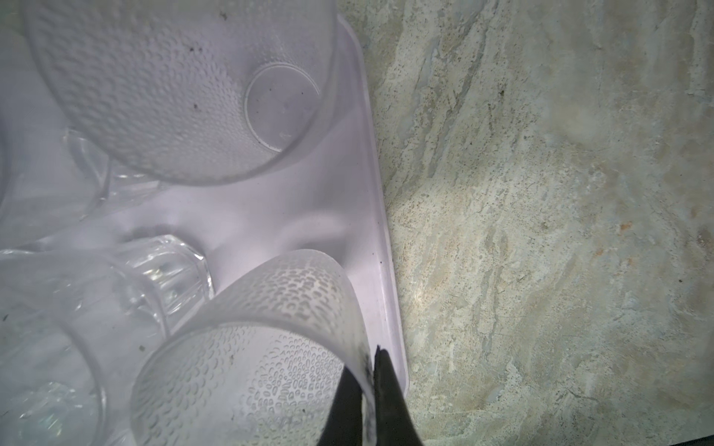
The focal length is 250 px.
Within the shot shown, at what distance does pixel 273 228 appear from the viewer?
0.559 feet

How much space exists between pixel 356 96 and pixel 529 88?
118mm

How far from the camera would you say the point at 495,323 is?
7.79 inches

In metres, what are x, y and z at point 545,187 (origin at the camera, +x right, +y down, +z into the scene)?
(0.130, -0.022, 0.182)

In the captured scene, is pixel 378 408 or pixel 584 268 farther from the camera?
pixel 584 268

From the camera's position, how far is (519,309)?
0.197m

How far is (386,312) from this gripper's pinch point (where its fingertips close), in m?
0.094

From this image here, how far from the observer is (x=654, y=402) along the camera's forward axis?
0.727 ft

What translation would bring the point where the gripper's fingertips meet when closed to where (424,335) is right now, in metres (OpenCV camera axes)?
(0.046, 0.034, 0.101)

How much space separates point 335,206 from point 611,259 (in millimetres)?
217

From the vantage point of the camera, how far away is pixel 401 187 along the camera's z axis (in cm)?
17.5

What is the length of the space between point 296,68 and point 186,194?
10.3 centimetres

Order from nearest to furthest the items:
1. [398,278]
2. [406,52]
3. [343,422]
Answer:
1. [343,422]
2. [406,52]
3. [398,278]

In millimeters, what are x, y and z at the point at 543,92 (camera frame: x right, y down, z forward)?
(120, -81, 171)

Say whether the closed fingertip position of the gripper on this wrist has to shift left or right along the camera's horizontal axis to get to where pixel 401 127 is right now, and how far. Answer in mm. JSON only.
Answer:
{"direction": "right", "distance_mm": 24}

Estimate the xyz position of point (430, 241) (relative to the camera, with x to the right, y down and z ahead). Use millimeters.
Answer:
(47, 15, 183)

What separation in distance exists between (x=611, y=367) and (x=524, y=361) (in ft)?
0.261

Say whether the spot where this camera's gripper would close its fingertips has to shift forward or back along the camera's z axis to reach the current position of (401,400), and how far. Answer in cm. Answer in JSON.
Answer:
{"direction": "back", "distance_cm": 2.5}

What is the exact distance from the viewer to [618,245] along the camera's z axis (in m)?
0.194

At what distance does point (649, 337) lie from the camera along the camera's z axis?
0.210 m

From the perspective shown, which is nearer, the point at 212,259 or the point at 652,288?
the point at 212,259

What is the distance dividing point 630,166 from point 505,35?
0.427 feet

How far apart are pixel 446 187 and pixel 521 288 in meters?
0.097

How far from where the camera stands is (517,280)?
0.193 m

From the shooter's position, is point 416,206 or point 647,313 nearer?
point 416,206

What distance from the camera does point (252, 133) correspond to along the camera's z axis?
0.158 meters

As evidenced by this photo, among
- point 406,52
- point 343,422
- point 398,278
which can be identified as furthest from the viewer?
point 398,278
